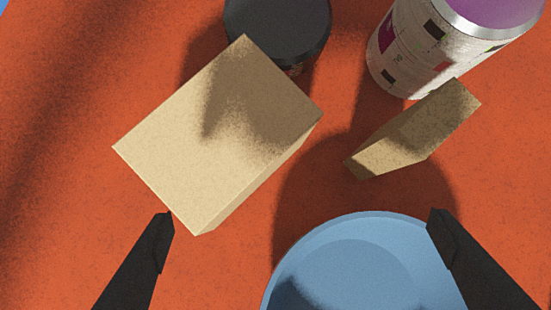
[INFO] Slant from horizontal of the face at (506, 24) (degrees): 2 deg
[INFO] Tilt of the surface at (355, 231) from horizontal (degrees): 65 deg
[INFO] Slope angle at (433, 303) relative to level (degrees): 64 deg
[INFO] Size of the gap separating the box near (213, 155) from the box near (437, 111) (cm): 4 cm
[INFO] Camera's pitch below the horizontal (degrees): 79 deg
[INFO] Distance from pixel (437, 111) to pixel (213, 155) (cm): 12 cm
